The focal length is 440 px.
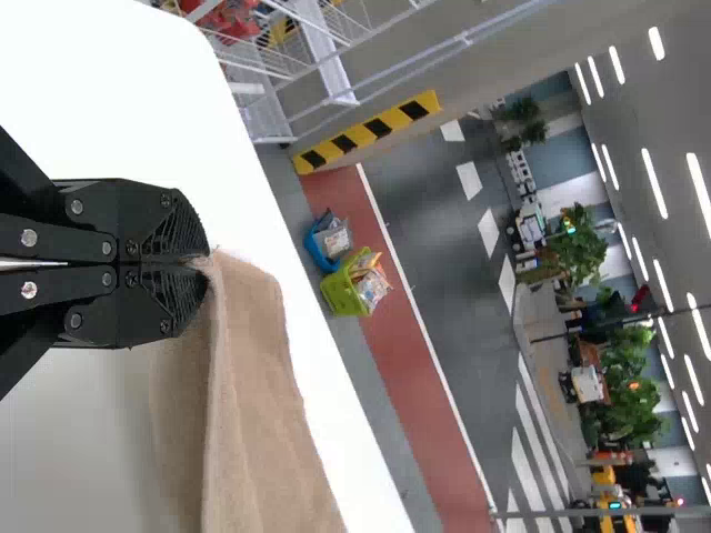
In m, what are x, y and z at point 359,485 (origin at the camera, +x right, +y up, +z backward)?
(0.006, -0.278, -0.540)

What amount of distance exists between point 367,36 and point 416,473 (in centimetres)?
220.0

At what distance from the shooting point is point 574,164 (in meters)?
10.702

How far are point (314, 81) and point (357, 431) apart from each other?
1.904 meters

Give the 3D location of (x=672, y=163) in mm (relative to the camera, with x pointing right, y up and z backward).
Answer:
(4318, 1340, -5865)

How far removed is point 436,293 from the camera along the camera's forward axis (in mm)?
3769

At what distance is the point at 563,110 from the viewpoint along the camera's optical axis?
415.88 inches

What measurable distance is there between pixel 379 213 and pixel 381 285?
1.164m

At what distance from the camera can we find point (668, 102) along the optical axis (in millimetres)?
5319

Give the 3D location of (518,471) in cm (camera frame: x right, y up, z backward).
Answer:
(162.1, -207.7, -429.2)

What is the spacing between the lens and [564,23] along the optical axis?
5.509ft

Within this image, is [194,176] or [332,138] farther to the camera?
[332,138]

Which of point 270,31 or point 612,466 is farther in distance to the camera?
point 612,466

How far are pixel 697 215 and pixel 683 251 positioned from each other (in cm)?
127.5

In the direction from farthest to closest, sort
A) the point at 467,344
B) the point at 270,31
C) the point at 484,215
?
1. the point at 484,215
2. the point at 467,344
3. the point at 270,31

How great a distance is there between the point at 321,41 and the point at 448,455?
2599mm

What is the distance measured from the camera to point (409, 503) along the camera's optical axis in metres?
2.263

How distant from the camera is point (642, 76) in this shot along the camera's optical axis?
5.899m

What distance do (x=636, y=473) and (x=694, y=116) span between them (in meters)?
6.422

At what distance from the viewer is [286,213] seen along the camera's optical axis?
2093mm

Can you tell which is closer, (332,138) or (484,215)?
(332,138)

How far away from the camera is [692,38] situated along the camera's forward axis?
4.142 meters

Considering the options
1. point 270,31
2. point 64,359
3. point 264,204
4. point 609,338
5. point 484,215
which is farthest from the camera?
point 609,338
